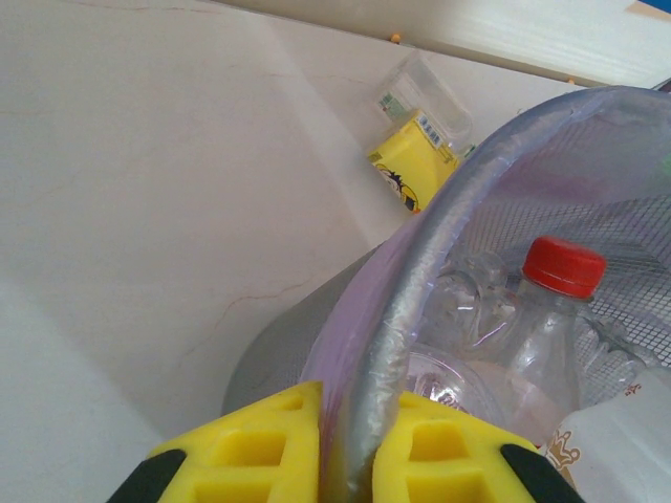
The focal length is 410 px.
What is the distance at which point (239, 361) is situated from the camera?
32.7 cm

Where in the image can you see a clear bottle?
[544, 314]

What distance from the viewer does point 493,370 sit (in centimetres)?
20.1

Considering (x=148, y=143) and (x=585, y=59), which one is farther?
(x=585, y=59)

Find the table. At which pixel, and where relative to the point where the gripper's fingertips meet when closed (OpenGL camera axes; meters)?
(157,211), offset (-0.145, 0.067, -0.236)

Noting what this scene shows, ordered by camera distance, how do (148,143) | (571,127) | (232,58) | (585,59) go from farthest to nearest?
(585,59) → (232,58) → (148,143) → (571,127)

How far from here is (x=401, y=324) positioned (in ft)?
0.244

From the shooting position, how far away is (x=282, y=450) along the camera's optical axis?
2.77 inches

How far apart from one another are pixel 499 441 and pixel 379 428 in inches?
0.77

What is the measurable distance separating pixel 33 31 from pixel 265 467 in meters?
0.406

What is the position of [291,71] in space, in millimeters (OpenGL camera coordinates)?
(-45, 182, -418)

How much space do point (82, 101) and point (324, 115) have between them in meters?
0.214

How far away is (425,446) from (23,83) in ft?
1.266

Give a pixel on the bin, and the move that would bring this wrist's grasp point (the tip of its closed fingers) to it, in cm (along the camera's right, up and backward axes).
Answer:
[419, 272], offset (1.4, 3.1, 1.5)

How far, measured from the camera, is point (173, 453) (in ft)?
0.209

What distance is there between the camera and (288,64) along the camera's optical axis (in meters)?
0.418

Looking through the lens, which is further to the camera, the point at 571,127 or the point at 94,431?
the point at 94,431

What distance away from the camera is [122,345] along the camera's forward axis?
29.6cm

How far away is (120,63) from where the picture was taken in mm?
346

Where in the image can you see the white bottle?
[619, 451]

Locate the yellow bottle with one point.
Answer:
(411, 173)

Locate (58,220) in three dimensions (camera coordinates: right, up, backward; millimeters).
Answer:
(-203, 22, -299)

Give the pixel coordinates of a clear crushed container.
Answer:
[425,95]
